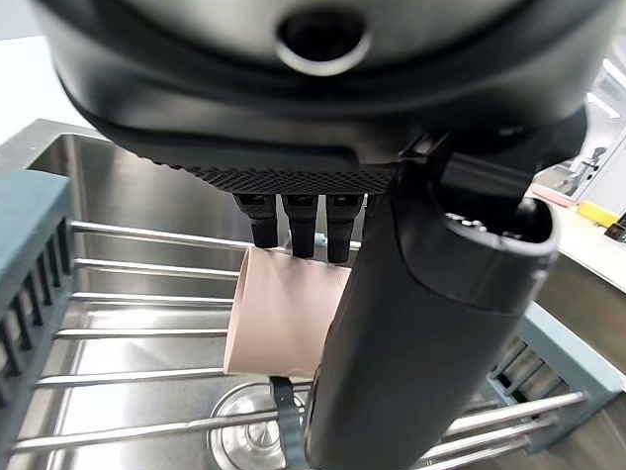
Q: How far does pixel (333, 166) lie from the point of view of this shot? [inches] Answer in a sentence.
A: The range from the camera to pixel (333, 166) is 2.7 in.
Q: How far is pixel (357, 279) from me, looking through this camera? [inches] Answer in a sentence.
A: From where the picture was taken, pixel (357, 279) is about 3.1 in away.
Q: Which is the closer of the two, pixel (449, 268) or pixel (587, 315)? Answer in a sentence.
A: Of the two, pixel (449, 268) and pixel (587, 315), the one nearest the camera is pixel (449, 268).
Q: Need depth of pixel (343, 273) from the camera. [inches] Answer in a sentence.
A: Along the camera's viewing axis, pixel (343, 273) is 6.7 in out.
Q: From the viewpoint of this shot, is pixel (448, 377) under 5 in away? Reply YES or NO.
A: YES
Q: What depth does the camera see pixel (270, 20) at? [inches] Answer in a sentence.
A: The z-distance from the camera to pixel (270, 20) is 1.7 in.
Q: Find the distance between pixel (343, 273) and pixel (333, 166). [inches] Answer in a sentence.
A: The actual distance between pixel (343, 273) and pixel (333, 166) is close to 4.3 in.
